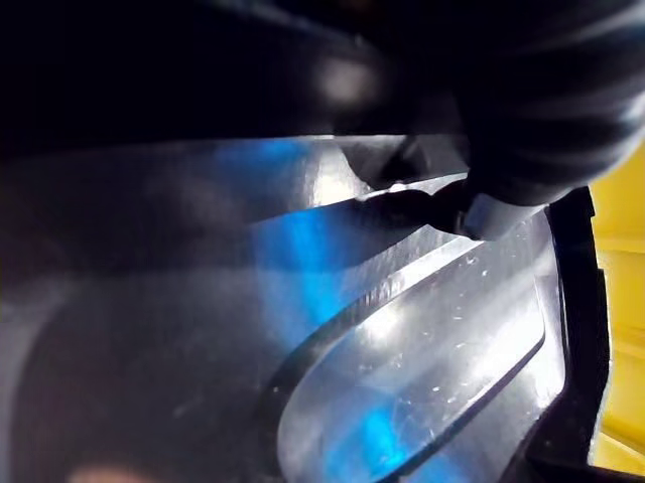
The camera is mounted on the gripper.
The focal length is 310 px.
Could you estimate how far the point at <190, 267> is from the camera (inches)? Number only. 2.6
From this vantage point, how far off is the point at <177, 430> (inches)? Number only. 2.6
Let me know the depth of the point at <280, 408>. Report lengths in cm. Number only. 7.8
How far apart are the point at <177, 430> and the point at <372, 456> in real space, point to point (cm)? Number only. 6.2
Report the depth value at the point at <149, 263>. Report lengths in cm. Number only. 6.1
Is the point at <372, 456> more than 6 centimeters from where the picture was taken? yes
